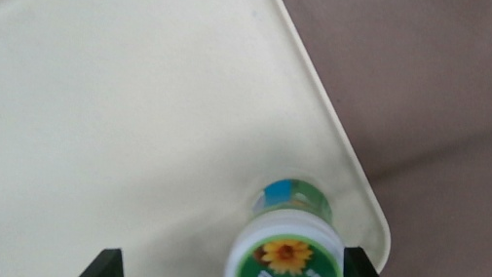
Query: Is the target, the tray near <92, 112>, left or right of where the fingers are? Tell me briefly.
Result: Easy: left.
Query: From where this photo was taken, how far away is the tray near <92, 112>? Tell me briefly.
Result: Approximately 243 millimetres.
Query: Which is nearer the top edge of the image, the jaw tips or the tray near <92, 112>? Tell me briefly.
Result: The tray near <92, 112> is closer to the top edge than the jaw tips.
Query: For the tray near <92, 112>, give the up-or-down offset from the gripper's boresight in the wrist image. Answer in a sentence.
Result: You need 48 millimetres up.
